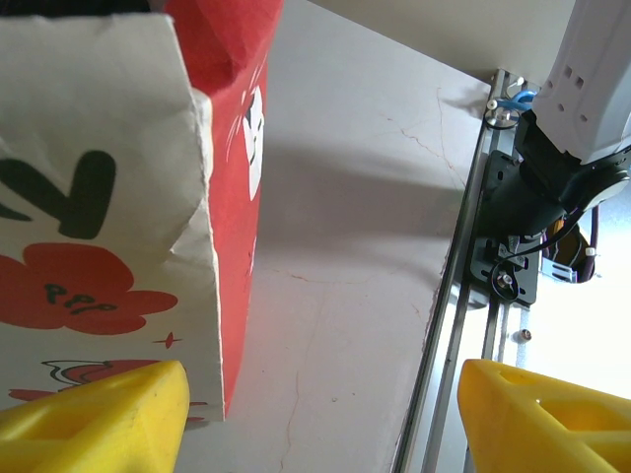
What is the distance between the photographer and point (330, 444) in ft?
0.866

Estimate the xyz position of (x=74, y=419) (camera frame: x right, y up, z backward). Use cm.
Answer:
(-4.5, -3.4, -7.2)

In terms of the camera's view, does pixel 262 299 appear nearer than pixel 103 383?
No

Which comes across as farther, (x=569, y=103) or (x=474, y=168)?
(x=474, y=168)

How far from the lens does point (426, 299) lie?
1.129ft

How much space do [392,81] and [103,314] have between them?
1.633 feet

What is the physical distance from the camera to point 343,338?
1.008ft

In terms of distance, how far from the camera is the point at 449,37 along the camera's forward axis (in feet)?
1.959

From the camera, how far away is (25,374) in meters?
0.135

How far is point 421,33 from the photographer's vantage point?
606 mm

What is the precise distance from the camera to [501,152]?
1.545 ft

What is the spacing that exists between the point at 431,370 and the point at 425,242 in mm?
123

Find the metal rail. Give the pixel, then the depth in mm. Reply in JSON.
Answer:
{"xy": [463, 296], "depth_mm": 356}

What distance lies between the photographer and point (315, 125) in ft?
1.421

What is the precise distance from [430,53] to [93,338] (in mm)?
655

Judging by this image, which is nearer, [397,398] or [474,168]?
[397,398]

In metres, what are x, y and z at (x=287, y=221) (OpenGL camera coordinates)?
(-0.026, 0.014, -0.355)

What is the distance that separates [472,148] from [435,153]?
59 millimetres
